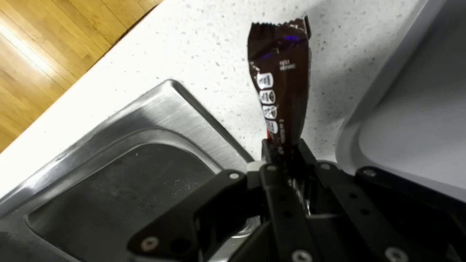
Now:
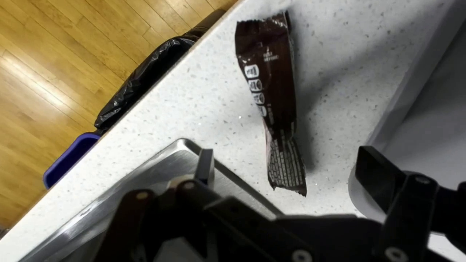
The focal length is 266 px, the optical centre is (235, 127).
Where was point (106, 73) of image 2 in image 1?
[97, 38]
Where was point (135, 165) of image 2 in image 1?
[119, 107]
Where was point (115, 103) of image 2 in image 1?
hidden
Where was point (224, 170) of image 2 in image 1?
[211, 119]
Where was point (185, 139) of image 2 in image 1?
[173, 81]
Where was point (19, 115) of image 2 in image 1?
out of view
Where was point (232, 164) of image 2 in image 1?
[220, 114]
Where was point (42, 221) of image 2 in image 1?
[15, 164]
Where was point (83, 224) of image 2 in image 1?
[59, 170]
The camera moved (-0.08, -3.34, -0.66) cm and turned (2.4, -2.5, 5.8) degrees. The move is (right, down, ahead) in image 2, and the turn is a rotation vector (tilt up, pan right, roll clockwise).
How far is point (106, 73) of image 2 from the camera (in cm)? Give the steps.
Match in image 1: (97, 38)
Lens distortion: small
With the camera's turn undone = (97, 38) rotated by (-2.4, 2.5, -5.8) degrees = (106, 65)
Shift in y = 65 − 73 = -8 px, too small to triangulate
Estimated depth ≈ 116.7 cm
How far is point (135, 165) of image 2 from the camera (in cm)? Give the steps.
Match in image 1: (119, 107)
Lens distortion: small
With the camera's turn undone = (119, 107) rotated by (-2.4, 2.5, -5.8) degrees = (132, 129)
Shift in y = 129 − 165 = -36 px
Pixels from centre = 129 − 127 = 2 px
Depth = (focal length × move down − pixels from centre × move ahead) / shift = (266 × (-3.34) − 2 × (-0.66)) / (-36) = (-888.44 − (-1.32)) / (-36) = -887.12 / (-36) = 24.6 cm
